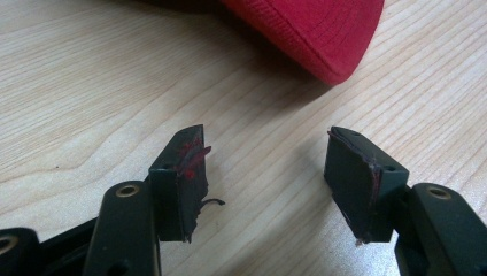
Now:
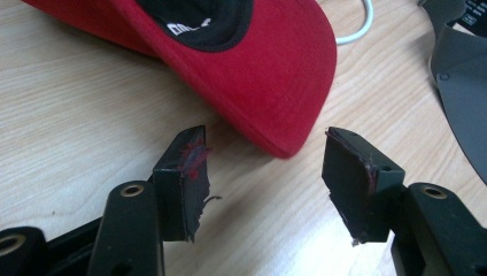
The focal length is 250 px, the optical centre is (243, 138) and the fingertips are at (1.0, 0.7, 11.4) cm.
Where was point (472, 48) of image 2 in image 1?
out of view
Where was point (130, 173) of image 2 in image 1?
[139, 123]
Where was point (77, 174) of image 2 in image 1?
[83, 126]
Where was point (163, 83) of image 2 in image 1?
[176, 30]
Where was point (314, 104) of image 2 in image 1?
[360, 35]
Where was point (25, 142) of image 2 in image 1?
[33, 96]
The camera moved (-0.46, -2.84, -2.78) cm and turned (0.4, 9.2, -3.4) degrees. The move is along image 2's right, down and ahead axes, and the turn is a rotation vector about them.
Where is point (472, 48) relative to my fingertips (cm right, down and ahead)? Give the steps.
In image 1: out of view, so can't triangulate
Estimated depth ≈ 19.1 cm
Right of the camera = (x - centre x) × depth / focal length = (472 - 243) × 19.1 / 250 = 17.5 cm
Down from the camera = (y - centre y) × depth / focal length = (48 - 138) × 19.1 / 250 = -6.9 cm
From the fingertips = (right, down, depth) - fingertips = (17.5, -6.9, 19.1) - (1.0, 0.7, 11.4) = (16.5, -7.6, 7.7) cm
Is that point where the fingertips would close? no
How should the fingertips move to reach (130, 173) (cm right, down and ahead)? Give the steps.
In image 1: (139, 123)
Lens distortion: small
With the camera's turn undone = (139, 123) rotated by (-0.4, -9.2, 3.4) degrees = (89, 116)
Disparity in y = 116 - 173 = -57 px
Pixels from centre = 116 - 138 = -22 px
Depth = (focal length × move down - pixels from centre × move ahead) / disparity = (250 × (-2.84) - (-22) × (-2.78)) / (-57) = (-710 - 61.16) / (-57) = -771.16 / (-57) = 13.5 cm
Right of the camera = (x - centre x) × depth / focal length = (130 - 243) × 13.5 / 250 = -6.1 cm
Down from the camera = (y - centre y) × depth / focal length = (173 - 138) × 13.5 / 250 = 1.9 cm
From the fingertips = (right, down, depth) - fingertips = (-6.1, 1.9, 13.5) - (1.0, 0.7, 11.4) = (-7.1, 1.2, 2.1) cm
Is that point where the fingertips would close? no
